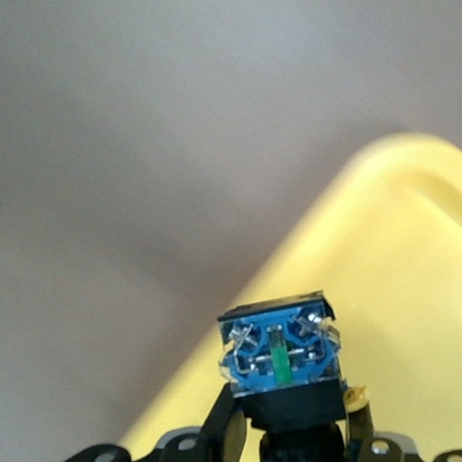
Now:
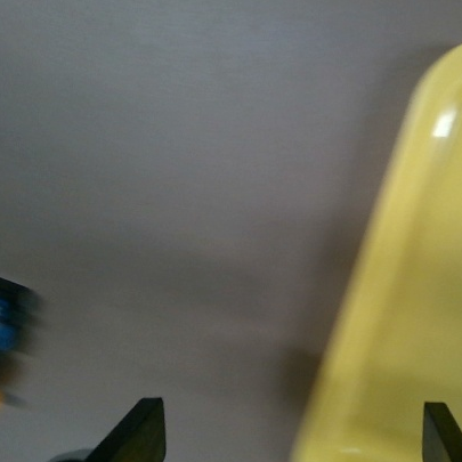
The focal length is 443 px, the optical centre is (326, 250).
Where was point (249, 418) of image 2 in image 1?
[99, 401]
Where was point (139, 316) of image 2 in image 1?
[31, 262]
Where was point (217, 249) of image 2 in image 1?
[133, 230]
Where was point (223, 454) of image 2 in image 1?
[59, 427]
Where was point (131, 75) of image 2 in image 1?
[117, 36]
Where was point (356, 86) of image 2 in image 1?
[321, 137]
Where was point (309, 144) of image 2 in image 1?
[258, 170]
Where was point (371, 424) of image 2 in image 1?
hidden
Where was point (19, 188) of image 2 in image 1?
out of view
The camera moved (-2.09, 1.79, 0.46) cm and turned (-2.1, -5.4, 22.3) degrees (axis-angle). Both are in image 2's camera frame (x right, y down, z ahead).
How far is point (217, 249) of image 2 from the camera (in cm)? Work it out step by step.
In image 1: (133, 230)
Lens distortion: small
Without the rotation = (133, 230) rotated by (2.1, 5.4, -22.3) degrees = (183, 279)
Parallax in x = 183 − 217 = -34 px
Pixels from centre = 183 − 326 = -143 px
Depth = (focal length × move right − pixels from centre × move ahead) / parallax = (443 × (-2.09) − (-143) × 0.46) / (-34) = (-925.87 − (-65.78)) / (-34) = -860.09 / (-34) = 25.3 cm
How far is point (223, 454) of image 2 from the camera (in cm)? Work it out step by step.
In image 1: (59, 427)
Lens distortion: small
Without the rotation = (59, 427) rotated by (2.1, 5.4, -22.3) degrees = (193, 477)
Parallax in x = 193 − 223 = -30 px
Pixels from centre = 193 − 326 = -133 px
Depth = (focal length × move right − pixels from centre × move ahead) / parallax = (443 × (-2.09) − (-133) × 0.46) / (-30) = (-925.87 − (-61.18)) / (-30) = -864.69 / (-30) = 28.8 cm
